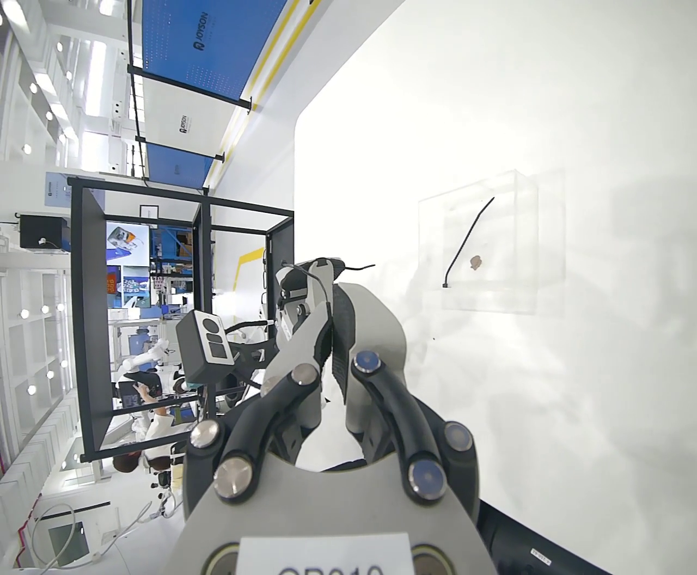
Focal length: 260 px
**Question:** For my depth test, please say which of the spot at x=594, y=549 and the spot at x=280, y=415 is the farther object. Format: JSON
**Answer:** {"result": "spot at x=594, y=549"}

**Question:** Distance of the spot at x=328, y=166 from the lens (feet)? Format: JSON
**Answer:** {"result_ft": 1.6}

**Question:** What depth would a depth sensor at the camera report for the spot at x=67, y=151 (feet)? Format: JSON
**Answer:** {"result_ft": 11.6}

